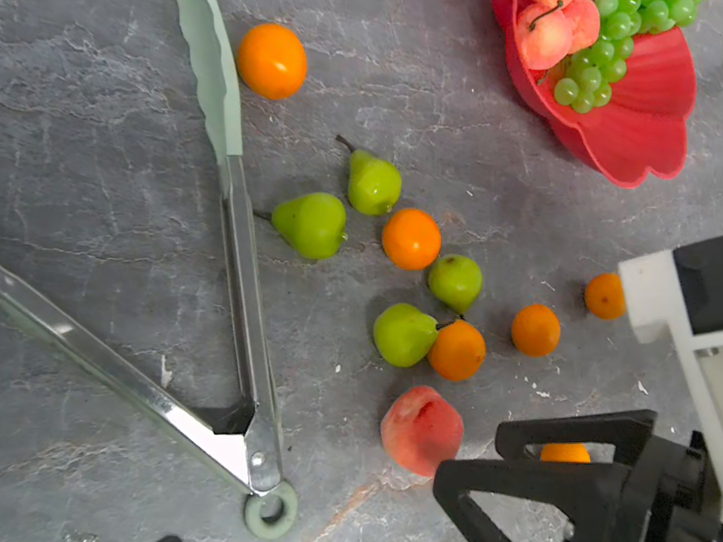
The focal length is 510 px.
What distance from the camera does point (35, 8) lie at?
22.6 centimetres

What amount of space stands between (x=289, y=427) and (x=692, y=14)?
44.7 centimetres

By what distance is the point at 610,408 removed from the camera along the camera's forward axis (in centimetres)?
37.6

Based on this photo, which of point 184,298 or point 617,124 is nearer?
point 184,298

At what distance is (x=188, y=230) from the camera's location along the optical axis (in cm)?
24.1

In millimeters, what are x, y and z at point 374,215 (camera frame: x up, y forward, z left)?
(30, 292, -10)

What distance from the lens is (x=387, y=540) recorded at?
269 millimetres

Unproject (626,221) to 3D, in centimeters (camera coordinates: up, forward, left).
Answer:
(4.2, 42.5, -23.8)

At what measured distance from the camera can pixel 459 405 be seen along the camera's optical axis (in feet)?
0.997

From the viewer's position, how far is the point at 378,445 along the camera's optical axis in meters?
0.274

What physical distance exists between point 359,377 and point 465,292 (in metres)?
0.074

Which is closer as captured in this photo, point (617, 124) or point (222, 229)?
point (222, 229)

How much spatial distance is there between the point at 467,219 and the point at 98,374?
0.721 ft

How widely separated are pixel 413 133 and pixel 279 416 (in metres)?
0.178

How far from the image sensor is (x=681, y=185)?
48.4 cm

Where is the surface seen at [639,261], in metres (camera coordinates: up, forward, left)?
(0.003, 0.179, -0.105)

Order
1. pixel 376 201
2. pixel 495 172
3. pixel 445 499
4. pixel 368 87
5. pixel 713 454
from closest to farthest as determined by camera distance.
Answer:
pixel 713 454
pixel 445 499
pixel 376 201
pixel 368 87
pixel 495 172

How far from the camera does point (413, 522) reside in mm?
278

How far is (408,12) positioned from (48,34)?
20.0cm

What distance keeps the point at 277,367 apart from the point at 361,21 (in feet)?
0.648

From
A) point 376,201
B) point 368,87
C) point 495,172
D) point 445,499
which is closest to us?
point 445,499

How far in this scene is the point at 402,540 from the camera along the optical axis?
27.3 centimetres

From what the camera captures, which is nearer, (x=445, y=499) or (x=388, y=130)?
(x=445, y=499)
